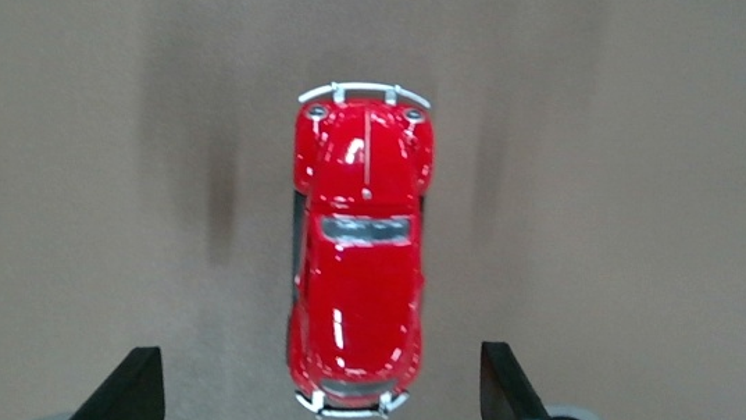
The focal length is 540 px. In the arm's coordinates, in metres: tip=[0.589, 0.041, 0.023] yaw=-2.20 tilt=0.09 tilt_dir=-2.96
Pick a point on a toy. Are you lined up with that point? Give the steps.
Toy: at (364, 149)
Going straight down, the gripper lands at: (324, 355)
Gap right in the picture ≈ 0.014 m
Gap up in the picture ≈ 0.062 m
Picture right, in the arm's axes = (cos(yaw), sin(yaw)) = (cos(-2.20), sin(-2.20)) = (-0.589, -0.808)
Picture up, in the arm's axes = (-sin(yaw), cos(yaw)) = (0.808, -0.589)
Move = gap right × picture right + gap up × picture up = 0.014 × (-0.589, -0.808) + 0.062 × (0.808, -0.589) = (0.042, -0.048) m
Target = tip + move = (0.589, 0.041) + (0.042, -0.048) = (0.631, -0.007) m
Distance to move = √(0.042² + (-0.048)²) = 0.064 m
Lined up (within 0.02 m)? 0.064 ≥ 0.02, so no
